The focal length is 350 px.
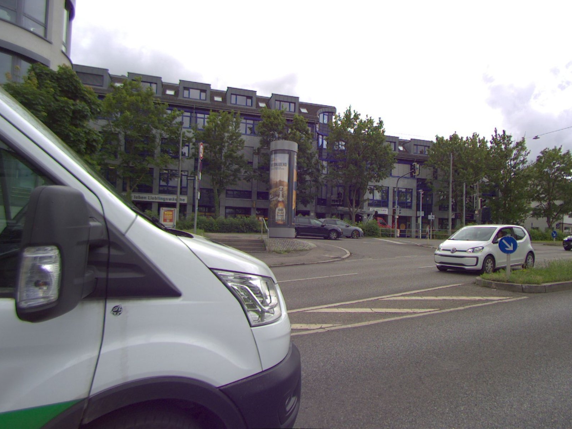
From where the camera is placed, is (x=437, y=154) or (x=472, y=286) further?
(x=437, y=154)

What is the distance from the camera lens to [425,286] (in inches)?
307

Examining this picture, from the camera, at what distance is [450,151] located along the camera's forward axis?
4593 cm

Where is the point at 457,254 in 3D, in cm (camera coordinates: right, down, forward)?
(540, 121, 1101)

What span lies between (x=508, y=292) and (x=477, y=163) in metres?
42.9

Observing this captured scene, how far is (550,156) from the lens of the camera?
159 ft

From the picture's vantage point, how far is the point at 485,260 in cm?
1039

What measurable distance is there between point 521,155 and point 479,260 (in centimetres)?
4527

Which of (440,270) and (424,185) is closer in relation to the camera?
(440,270)

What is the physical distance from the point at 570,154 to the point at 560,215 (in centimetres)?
1229

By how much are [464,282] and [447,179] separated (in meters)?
46.8

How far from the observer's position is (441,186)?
165ft

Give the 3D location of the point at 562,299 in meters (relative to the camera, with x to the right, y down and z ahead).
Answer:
(5.25, 1.55, 6.59)

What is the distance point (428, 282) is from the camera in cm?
825

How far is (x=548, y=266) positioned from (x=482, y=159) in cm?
4361

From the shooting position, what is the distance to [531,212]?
49.9 metres

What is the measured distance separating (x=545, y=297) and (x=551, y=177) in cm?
5337

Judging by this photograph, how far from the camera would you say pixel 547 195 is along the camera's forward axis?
50.1m

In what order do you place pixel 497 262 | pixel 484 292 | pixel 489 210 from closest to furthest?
pixel 484 292
pixel 497 262
pixel 489 210

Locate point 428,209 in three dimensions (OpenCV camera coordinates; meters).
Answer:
(20.37, -0.68, 50.05)

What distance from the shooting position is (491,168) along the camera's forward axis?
4586 centimetres

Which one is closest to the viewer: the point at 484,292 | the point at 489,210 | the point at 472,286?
the point at 484,292
